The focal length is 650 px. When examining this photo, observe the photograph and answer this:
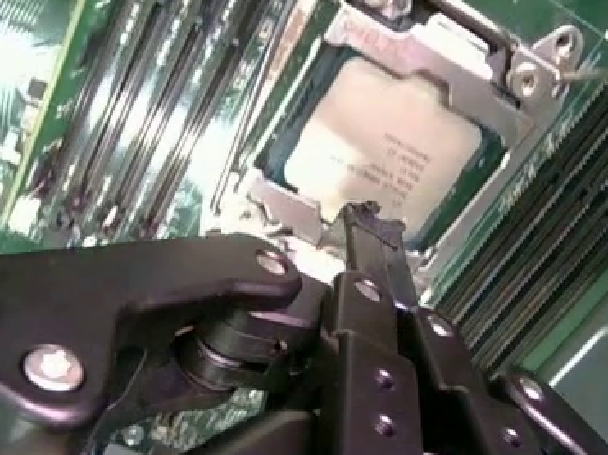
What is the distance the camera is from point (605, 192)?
18.8cm

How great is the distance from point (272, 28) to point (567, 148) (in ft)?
0.29

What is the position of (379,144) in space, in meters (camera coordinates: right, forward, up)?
(0.020, 0.175, 0.022)

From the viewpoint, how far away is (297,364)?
0.11 meters

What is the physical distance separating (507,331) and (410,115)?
8.2 centimetres

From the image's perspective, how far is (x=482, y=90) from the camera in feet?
0.54

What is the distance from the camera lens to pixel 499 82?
173 millimetres

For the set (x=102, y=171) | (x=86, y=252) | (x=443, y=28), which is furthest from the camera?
(x=102, y=171)

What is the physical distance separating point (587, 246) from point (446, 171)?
5.5 centimetres

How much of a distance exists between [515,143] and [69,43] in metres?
0.11

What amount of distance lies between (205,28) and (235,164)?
0.04 meters

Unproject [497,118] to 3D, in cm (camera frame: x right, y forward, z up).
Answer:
(5.0, 16.9, 2.8)

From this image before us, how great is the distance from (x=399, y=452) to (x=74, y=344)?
41mm

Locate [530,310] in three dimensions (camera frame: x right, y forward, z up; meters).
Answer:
(0.072, 0.205, -0.027)

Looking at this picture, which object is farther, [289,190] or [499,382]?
[289,190]

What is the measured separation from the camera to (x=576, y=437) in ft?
0.35

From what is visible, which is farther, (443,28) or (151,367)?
(443,28)

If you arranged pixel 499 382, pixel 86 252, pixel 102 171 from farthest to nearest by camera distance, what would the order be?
pixel 102 171 > pixel 499 382 > pixel 86 252

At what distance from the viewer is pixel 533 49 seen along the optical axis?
0.17 m

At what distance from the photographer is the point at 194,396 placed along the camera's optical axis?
105mm

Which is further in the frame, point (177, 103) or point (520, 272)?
point (520, 272)

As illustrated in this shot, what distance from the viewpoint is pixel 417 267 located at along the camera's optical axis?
196mm

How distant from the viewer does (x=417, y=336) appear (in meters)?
0.12
